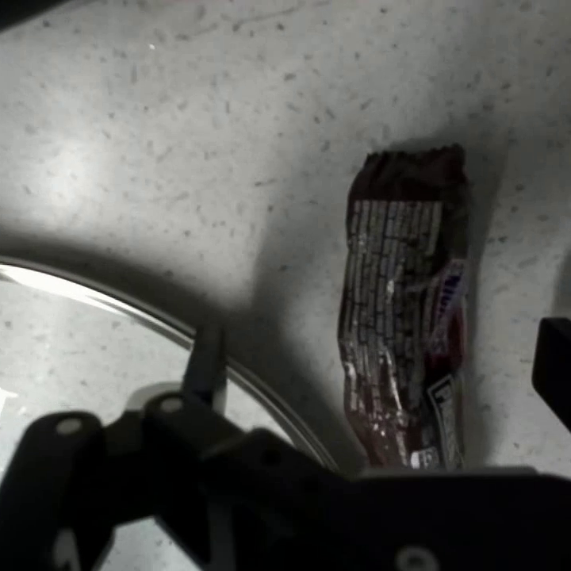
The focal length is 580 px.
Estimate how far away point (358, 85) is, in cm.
15.5
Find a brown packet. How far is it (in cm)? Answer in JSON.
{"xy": [403, 335], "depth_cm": 14.6}
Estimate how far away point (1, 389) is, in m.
0.193
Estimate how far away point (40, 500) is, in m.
0.087
